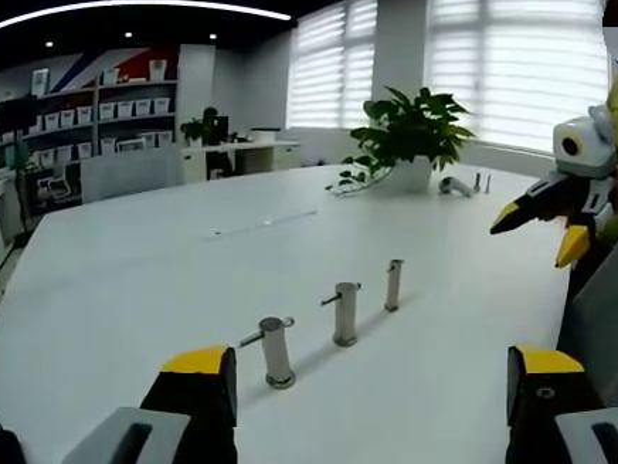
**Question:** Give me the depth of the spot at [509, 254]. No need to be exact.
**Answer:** ~465 millimetres.

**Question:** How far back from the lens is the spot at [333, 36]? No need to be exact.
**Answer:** ~3301 millimetres.

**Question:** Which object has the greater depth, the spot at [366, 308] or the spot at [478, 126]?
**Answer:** The spot at [478, 126].

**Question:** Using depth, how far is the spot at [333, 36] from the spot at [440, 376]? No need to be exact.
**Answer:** ~4072 millimetres.

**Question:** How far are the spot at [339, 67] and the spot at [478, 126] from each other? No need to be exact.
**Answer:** ~1990 millimetres.

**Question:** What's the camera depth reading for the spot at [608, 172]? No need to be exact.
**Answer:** ~197 millimetres.

